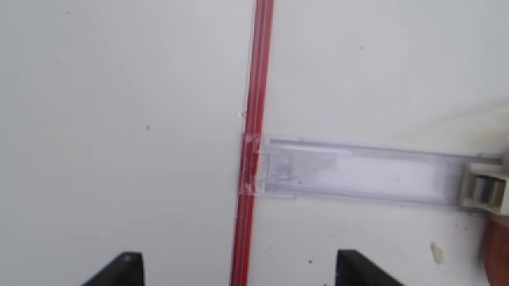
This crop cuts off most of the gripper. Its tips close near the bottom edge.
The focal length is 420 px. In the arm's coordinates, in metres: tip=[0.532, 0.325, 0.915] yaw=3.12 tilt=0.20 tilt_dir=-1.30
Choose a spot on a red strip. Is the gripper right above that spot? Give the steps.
Red strip: pixel (249, 205)
Going straight down, the gripper lands at: (250, 188)
Gap right in the image ≈ 0.000 m
Gap up in the image ≈ -0.011 m
Image right, in the arm's axes = (cos(yaw), sin(yaw)) = (cos(3.12), sin(3.12)) = (-1.000, 0.022)
Image up, in the arm's axes = (-sin(yaw), cos(yaw)) = (-0.022, -1.000)
Move = gap right × image right + gap up × image up = 0.000 × (-1.000, 0.022) + (-0.011) × (-0.022, -1.000) = (0.000, 0.011) m
Goal = tip + move = (0.532, 0.325) + (0.000, 0.011) = (0.532, 0.336) m
Distance to move = √(0.000² + 0.011²) = 0.011 m
Lined up (within 0.02 m)? 0.011 < 0.02, so yes
